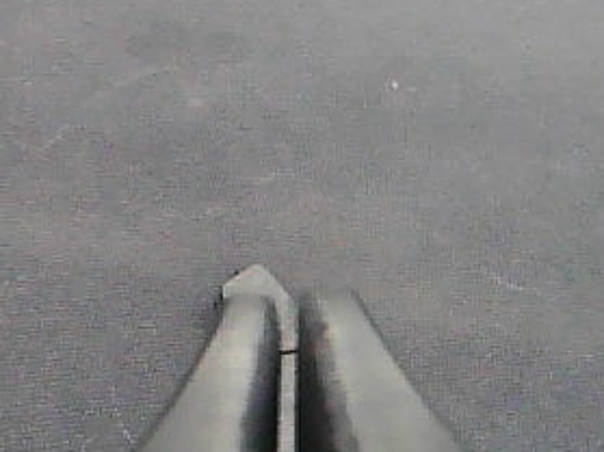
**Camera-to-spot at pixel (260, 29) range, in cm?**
63 cm

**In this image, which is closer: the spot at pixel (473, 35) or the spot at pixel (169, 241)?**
the spot at pixel (169, 241)

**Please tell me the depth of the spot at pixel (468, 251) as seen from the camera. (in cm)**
53 cm

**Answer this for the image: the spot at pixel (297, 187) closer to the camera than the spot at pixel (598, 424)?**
no

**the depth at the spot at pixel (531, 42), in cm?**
67 cm

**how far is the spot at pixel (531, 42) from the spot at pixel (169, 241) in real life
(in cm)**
30 cm

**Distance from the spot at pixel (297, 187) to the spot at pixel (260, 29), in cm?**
14 cm

